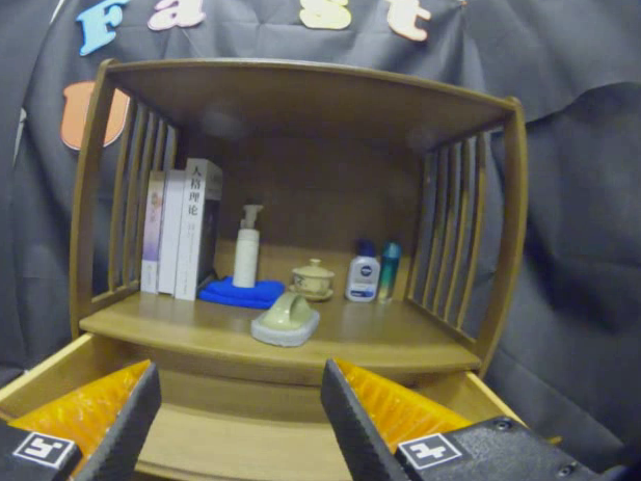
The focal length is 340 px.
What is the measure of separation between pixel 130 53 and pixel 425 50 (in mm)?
969

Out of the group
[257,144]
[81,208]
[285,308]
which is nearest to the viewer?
[81,208]

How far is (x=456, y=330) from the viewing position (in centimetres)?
46.1

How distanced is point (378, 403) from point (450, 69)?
112.3 centimetres

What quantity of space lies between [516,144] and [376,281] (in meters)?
0.40

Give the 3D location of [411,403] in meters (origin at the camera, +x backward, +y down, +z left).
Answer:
(-0.109, 0.070, -0.038)

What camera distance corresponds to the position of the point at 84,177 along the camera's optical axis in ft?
1.04

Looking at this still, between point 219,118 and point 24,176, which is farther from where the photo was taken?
point 24,176

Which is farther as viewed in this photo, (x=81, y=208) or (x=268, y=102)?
(x=268, y=102)

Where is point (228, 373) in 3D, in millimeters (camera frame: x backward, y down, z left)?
(-448, 229, 128)

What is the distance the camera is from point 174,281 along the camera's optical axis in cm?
51.3

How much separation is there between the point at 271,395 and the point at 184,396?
0.12m

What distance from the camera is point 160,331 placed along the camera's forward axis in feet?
1.17

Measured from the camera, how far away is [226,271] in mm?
660

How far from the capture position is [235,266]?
62.6 centimetres

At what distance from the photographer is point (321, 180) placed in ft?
2.21

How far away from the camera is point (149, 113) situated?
0.47 m
